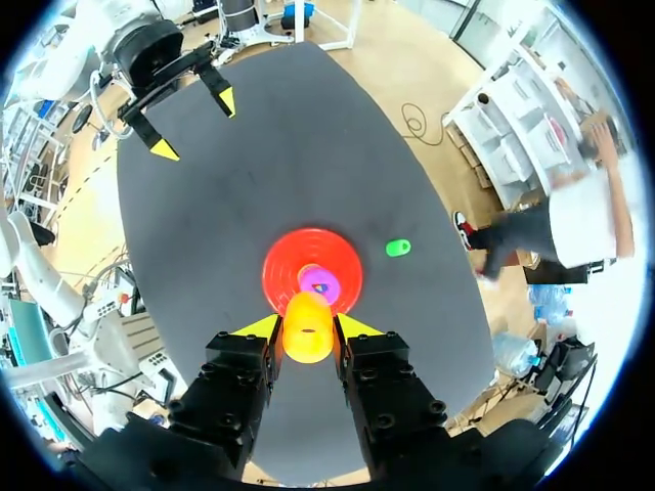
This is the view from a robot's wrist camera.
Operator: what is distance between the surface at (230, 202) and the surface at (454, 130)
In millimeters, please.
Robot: About 1643 mm, straight-line.
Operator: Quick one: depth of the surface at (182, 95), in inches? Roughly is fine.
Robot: The camera is 16 in from the surface at (182, 95).
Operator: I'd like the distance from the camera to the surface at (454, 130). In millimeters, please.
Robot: About 1223 mm from the camera.
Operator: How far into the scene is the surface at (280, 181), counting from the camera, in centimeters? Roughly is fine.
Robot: The surface at (280, 181) sits about 40 cm away.
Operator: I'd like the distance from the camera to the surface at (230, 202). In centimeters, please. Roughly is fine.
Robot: 39 cm, roughly.
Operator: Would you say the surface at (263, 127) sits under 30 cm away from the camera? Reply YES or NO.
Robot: NO
